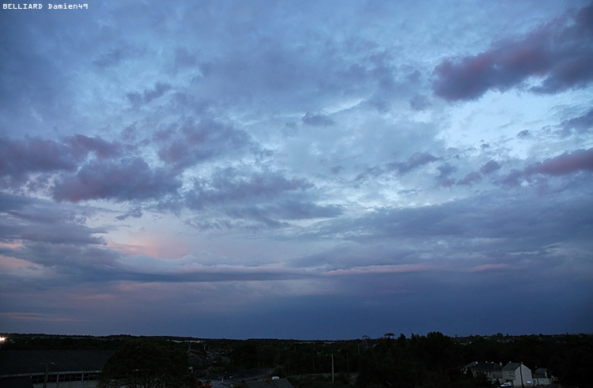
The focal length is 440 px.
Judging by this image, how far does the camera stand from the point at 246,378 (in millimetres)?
72812

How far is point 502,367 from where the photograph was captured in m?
74.1

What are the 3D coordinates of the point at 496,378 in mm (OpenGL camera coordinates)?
(33276, -30706, -72562)

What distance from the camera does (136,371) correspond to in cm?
3356

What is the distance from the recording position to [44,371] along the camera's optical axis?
44.7 meters

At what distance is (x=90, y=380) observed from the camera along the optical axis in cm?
4872

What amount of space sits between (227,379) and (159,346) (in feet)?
139

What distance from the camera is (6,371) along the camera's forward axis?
1670 inches

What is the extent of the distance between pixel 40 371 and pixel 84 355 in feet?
29.1

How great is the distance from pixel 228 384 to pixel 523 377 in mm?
47838

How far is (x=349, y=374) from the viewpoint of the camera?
75938 millimetres

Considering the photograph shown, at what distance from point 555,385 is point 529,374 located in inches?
334

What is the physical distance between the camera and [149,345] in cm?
3475

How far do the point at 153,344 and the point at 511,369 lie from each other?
2400 inches

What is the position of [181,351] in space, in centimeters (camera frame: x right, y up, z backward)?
(-1036, -1417, -3922)

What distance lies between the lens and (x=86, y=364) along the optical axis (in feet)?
163

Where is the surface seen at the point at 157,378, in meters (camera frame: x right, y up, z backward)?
(-10.94, -14.58, -34.31)
